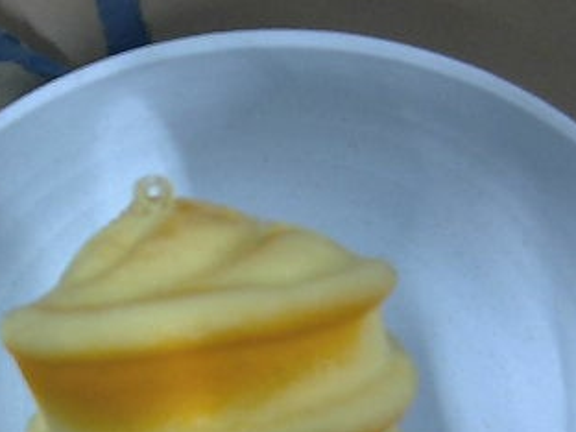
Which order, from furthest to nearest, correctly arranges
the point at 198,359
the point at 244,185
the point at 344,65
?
the point at 244,185
the point at 344,65
the point at 198,359

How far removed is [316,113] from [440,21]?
0.103 ft

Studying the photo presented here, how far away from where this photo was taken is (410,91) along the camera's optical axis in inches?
7.12

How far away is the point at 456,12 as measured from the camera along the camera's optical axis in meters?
0.189

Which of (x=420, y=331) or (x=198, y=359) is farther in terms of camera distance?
(x=420, y=331)

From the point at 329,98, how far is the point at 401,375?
0.220ft

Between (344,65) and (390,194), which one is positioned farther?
(390,194)

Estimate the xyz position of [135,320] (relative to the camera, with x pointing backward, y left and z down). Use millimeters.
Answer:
(-125, 22, 15)

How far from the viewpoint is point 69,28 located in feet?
0.607

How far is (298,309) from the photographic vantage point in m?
0.132

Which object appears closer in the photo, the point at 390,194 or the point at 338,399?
the point at 338,399

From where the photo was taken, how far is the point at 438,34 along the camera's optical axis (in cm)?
19.0

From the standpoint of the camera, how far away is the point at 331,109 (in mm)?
189

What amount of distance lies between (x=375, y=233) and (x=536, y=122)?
0.133 ft

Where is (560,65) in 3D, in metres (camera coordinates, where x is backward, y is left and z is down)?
(-0.193, -0.057, -0.031)

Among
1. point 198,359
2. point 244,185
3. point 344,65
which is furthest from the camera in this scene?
point 244,185

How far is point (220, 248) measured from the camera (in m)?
0.140

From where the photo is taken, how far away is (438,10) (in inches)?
7.43

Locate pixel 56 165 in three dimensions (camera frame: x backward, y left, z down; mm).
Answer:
(-180, 49, -11)

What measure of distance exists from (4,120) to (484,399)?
12.9cm

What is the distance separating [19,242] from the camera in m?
0.189

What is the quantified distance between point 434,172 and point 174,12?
0.067 m

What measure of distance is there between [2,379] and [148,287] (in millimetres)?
86
